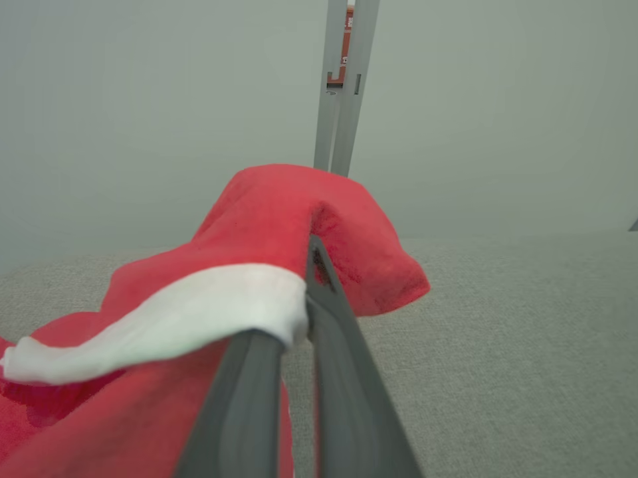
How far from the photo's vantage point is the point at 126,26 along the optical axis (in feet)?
1.475

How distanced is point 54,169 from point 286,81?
0.468 metres

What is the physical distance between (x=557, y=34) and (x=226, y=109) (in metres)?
0.607

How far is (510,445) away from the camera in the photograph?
0.236 m

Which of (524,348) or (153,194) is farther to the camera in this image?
(153,194)

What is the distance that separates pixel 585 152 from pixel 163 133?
91.6 centimetres

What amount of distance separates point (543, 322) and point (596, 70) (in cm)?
61.5

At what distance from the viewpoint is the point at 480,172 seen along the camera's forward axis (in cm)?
74.9

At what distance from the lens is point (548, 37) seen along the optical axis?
59.2cm

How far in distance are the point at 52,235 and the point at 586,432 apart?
2.861 feet

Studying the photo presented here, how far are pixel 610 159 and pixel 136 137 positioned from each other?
105.3 centimetres

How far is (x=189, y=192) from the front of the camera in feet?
2.101

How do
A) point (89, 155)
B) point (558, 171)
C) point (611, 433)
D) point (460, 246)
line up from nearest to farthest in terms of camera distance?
point (611, 433) < point (460, 246) < point (89, 155) < point (558, 171)

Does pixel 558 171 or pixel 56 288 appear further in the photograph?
pixel 558 171

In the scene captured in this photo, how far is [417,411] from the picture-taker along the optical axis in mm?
245

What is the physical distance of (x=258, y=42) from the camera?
19.84 inches

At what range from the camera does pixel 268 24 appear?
0.491m

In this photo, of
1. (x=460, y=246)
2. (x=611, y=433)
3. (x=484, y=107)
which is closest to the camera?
(x=611, y=433)

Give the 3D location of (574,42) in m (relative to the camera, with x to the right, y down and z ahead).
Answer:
(0.469, -0.362, 0.606)

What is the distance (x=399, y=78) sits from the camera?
0.584 m

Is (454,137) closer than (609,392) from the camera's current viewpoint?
No

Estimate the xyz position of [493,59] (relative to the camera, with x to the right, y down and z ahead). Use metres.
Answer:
(0.314, -0.325, 0.596)

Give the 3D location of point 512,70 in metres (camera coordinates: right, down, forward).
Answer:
(0.359, -0.315, 0.617)
